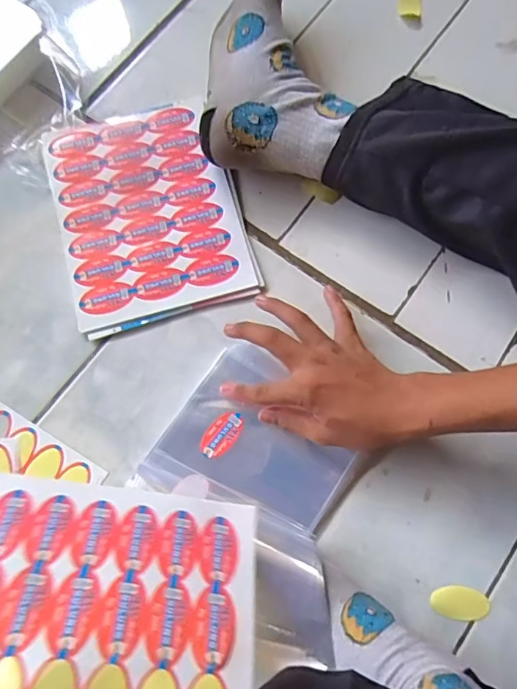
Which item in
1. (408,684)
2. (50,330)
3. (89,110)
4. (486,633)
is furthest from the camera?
(89,110)

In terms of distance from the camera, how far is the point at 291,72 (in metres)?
0.486

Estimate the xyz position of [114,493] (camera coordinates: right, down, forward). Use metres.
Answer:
(-0.111, 0.115, 0.385)

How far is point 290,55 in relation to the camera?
49.8 cm

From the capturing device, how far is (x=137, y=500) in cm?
38.5

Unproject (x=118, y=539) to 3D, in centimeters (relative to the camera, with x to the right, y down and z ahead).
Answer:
(-10.0, 13.9, 35.7)

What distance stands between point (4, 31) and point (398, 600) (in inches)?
26.93

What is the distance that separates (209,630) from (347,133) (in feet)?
1.373

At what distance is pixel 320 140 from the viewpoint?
0.463 m

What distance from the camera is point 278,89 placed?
47.6cm

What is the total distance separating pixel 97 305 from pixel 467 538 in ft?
1.301

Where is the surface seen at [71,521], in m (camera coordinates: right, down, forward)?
(-0.135, 0.127, 0.360)

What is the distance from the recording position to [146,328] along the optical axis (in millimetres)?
479

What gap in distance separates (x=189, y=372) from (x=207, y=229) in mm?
146

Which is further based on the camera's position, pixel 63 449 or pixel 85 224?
pixel 85 224

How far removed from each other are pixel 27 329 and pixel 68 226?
0.113 m

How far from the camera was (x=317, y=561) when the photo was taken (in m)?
0.402

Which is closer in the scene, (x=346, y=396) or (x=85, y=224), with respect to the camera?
(x=346, y=396)

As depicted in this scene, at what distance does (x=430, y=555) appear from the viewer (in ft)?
1.402

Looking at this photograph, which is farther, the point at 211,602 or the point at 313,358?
the point at 313,358

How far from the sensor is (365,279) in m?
0.490

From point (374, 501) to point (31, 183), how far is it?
468mm

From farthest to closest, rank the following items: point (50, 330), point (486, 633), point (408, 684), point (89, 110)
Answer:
1. point (89, 110)
2. point (50, 330)
3. point (486, 633)
4. point (408, 684)
